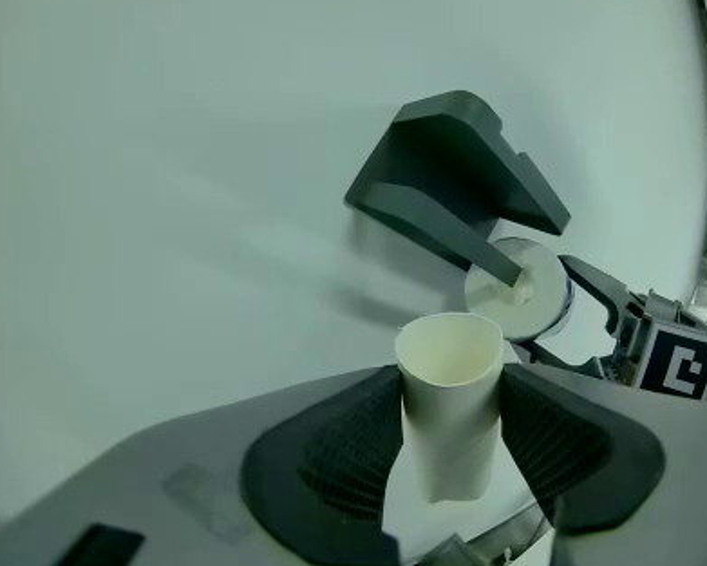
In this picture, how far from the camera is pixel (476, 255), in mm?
Looks like 183 mm.
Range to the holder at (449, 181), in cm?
It's 23.9 cm away.
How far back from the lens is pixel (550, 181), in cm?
Around 28.0 cm.
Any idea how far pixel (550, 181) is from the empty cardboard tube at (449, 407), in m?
Best guess: 0.338 m.
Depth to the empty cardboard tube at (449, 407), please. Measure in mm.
100 mm from the camera.
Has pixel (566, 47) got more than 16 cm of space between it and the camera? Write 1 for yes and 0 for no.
1
